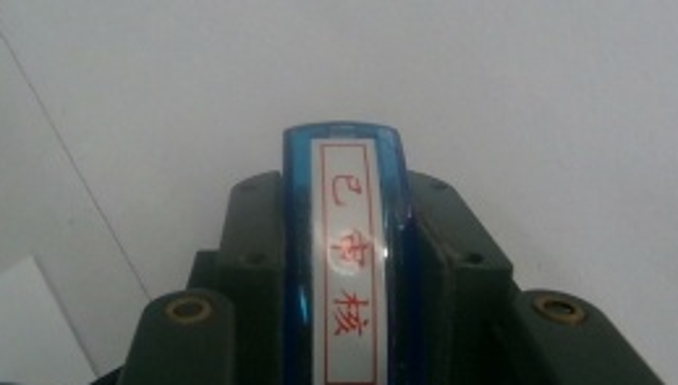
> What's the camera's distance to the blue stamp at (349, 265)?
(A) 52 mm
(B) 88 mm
B
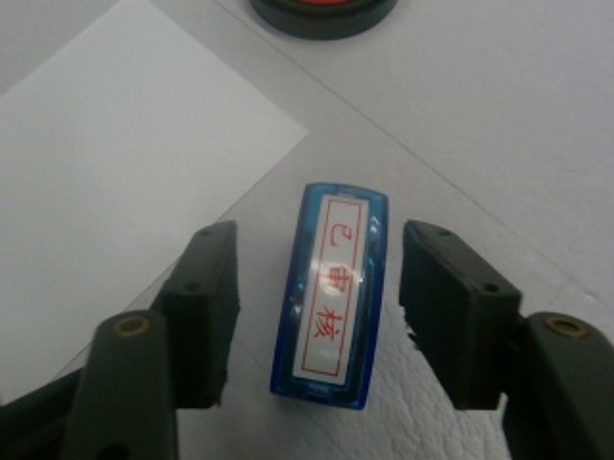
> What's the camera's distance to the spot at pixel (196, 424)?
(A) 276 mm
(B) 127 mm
B
